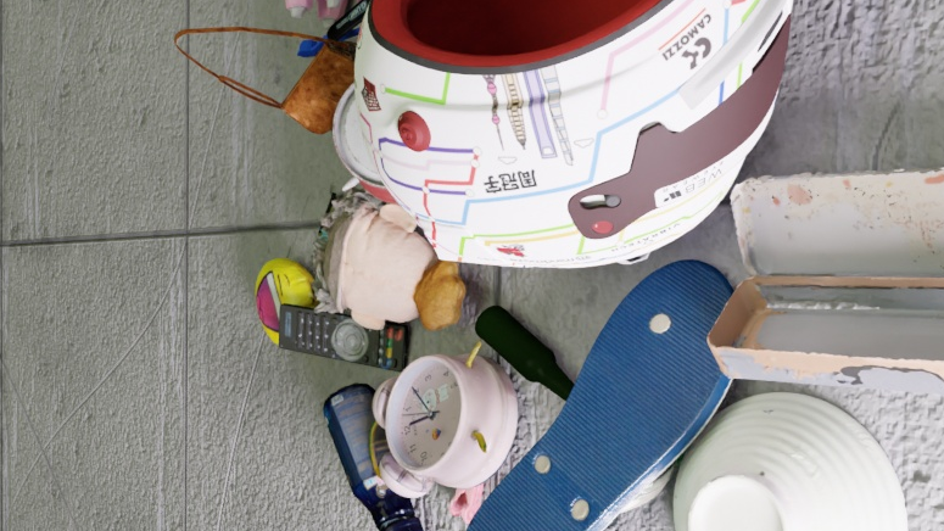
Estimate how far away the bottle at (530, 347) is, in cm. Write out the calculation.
Opposite edges: (480, 313), (571, 392)
Real span parallel to the image plane ~ 9.9 cm
Apparent span = sqrt((571 - 480)**2 + (392 - 313)**2) = 121 px
Focal length ~ 1120 px
Depth = focal length * real span / apparent span = 1120 * 9.9 / 121 = 91.6 cm
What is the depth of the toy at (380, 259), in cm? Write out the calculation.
Opposite edges: (315, 283), (465, 283)
Real span parallel to the image plane ~ 13.4 cm
Apparent span = 465 - 315 = 150 px
Depth = focal length * real span / apparent span = 1120 * 13.4 / 150 = 100.1 cm
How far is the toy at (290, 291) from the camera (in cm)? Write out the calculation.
Opposite edges: (277, 257), (277, 343)
Real span parallel to the image plane ~ 8.7 cm
Apparent span = 343 - 257 = 86 px
Depth = focal length * real span / apparent span = 1120 * 8.7 / 86 = 113.3 cm
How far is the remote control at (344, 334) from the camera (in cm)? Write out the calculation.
Opposite edges: (280, 327), (409, 349)
Real span parallel to the image plane ~ 12.6 cm
Apparent span = sqrt((409 - 280)**2 + (349 - 327)**2) = 131 px
Depth = focal length * real span / apparent span = 1120 * 12.6 / 131 = 107.7 cm
